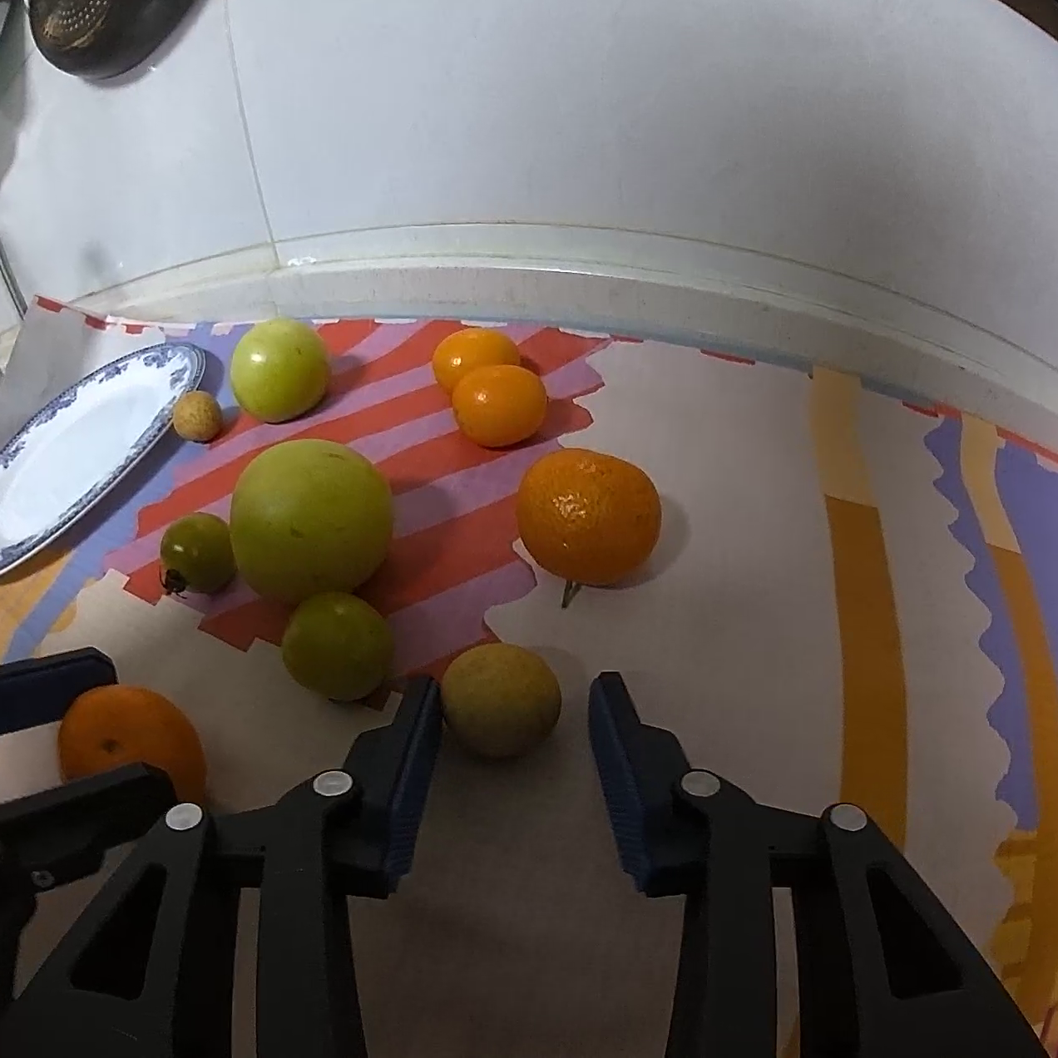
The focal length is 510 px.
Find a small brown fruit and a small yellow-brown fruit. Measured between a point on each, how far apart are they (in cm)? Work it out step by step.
Small brown fruit: pixel (198, 414), depth ≈ 20.4 cm
Small yellow-brown fruit: pixel (501, 699), depth ≈ 10.8 cm
Difference across the image ≈ 17.7 cm
Depth difference = 20.4 - 10.8 = 9.6 cm
Straight-line distance = sqrt(difference across the image^2 + depth difference^2) = sqrt(17.7^2 + 9.6^2) = 20.1 cm
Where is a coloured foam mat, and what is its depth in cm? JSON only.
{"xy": [758, 560], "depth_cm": 15.3}
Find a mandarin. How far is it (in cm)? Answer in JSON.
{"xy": [589, 514], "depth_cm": 12.9}
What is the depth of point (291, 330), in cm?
20.0
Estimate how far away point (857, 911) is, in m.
0.044
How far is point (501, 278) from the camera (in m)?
0.225
